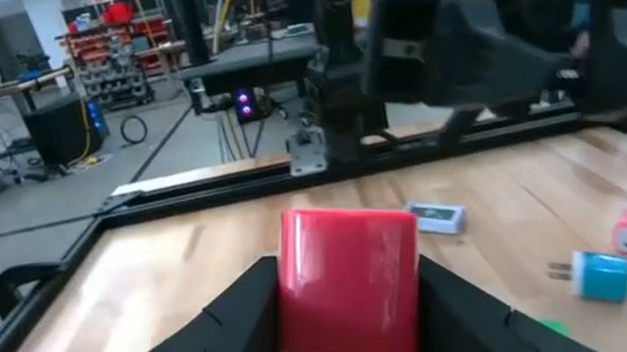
Q1. How far back from the lens is the spot at pixel (279,81)?
A1. Around 94.2 cm

Q2. Camera distance of the spot at pixel (54,177)?
A2. Around 386.1 cm

Q3. How far does the camera sit from the spot at pixel (3,80)?
A3. Around 413.0 cm

Q4. How far away does the spot at pixel (472,220) sit from the point where this was shot?
A4. Around 45.4 cm

Q5. what depth is the spot at pixel (426,131) at
A5. Around 64.7 cm

Q6. Compared with the spot at pixel (471,92), is the spot at pixel (229,329) closer to the camera?
A6. Yes

Q7. dist the spot at pixel (279,81) to the spot at pixel (54,177)?
A7. Around 369.2 cm

